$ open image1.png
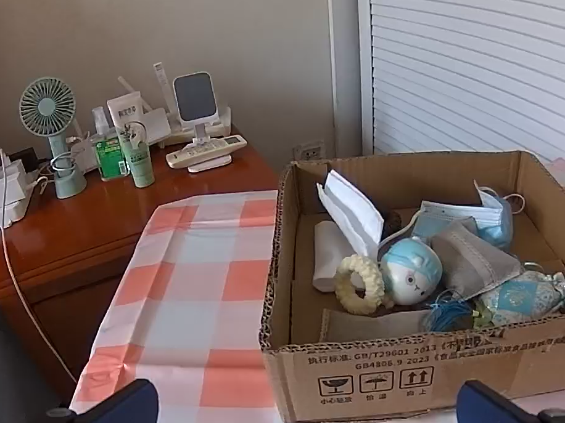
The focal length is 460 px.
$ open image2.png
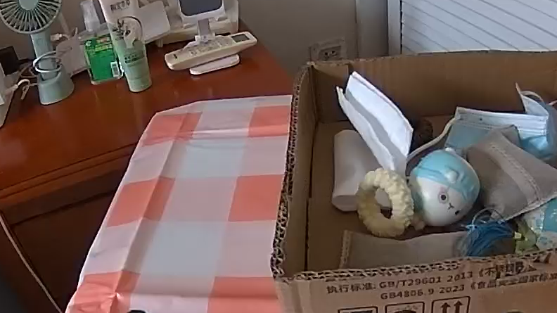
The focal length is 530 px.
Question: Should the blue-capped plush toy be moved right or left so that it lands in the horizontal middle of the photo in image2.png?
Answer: left

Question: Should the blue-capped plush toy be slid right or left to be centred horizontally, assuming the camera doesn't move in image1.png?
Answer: left

